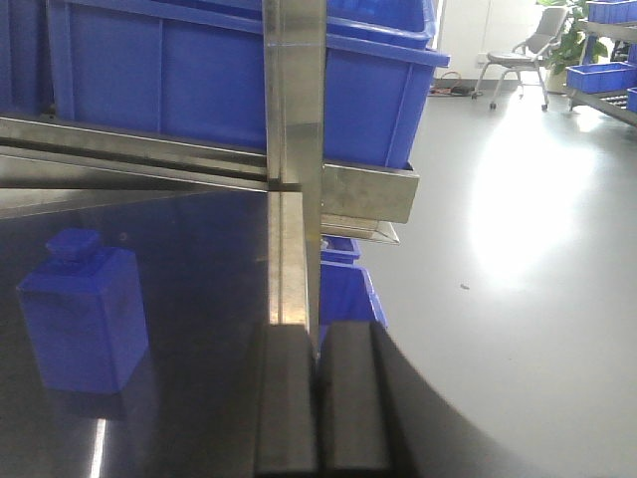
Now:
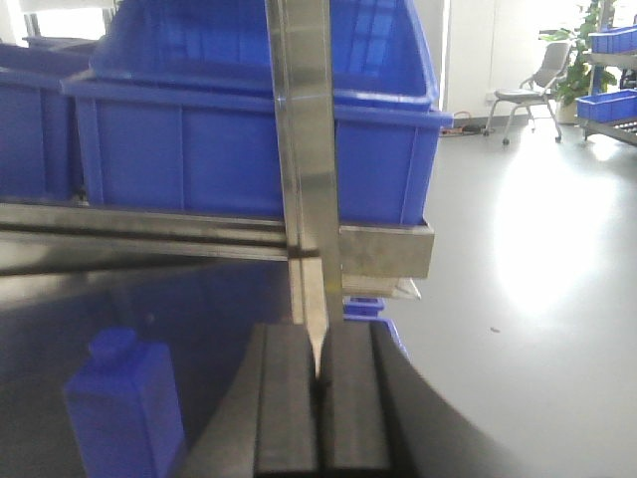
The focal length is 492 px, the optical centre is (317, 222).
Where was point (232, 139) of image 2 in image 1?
[215, 61]
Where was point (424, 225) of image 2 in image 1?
[409, 170]
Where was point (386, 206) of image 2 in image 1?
[372, 146]
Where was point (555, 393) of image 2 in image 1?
[518, 350]
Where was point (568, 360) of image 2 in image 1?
[533, 320]
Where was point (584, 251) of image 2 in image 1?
[559, 218]
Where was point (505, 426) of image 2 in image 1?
[467, 378]
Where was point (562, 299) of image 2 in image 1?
[533, 262]
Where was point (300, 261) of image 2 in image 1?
[280, 194]
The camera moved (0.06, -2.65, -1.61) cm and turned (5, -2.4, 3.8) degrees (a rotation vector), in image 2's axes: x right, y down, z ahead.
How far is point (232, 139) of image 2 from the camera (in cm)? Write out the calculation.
Match in image 1: (215, 61)
Lens distortion: small
Without the rotation = (215, 61) rotated by (-5, 2.4, -3.8) degrees = (230, 115)
Disparity in y = 115 − 139 = -24 px
Pixels from centre = 115 − 222 = -107 px
Depth = (focal length × move down − pixels from centre × move ahead) ÷ disparity = (492 × (-2.65) − (-107) × (-1.61)) ÷ (-24) = (-1303.8 − 172.27) ÷ (-24) = -1476.07 ÷ (-24) = 61.5 cm
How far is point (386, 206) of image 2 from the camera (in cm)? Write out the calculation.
Match in image 1: (372, 146)
Lens distortion: small
Without the rotation = (372, 146) rotated by (-5, 2.4, -3.8) degrees = (389, 185)
Disparity in y = 185 − 206 = -21 px
Pixels from centre = 185 − 222 = -37 px
Depth = (focal length × move down − pixels from centre × move ahead) ÷ disparity = (492 × (-2.65) − (-37) × (-1.61)) ÷ (-21) = (-1303.8 − 59.57) ÷ (-21) = -1363.37 ÷ (-21) = 64.9 cm
